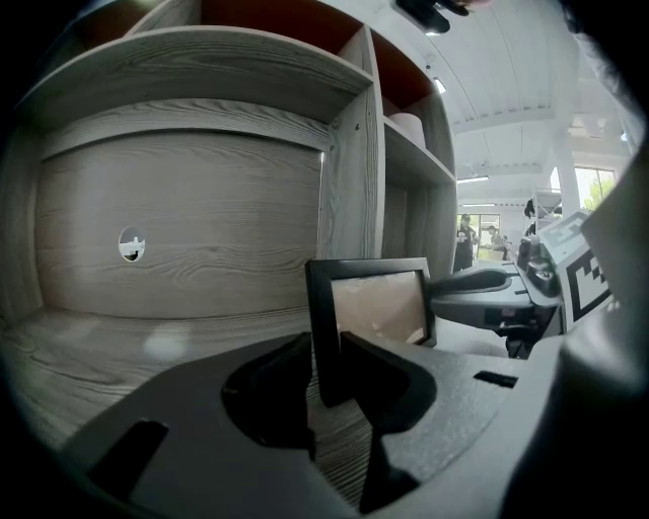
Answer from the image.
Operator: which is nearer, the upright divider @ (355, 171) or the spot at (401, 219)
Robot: the upright divider @ (355, 171)
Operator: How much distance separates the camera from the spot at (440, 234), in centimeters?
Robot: 29.7 cm
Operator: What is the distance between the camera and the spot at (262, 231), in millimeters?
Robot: 219 mm
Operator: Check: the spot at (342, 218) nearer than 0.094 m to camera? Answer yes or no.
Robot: no
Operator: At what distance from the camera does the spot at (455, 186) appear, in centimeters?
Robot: 25.3 cm
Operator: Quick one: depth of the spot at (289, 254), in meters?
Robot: 0.244 m
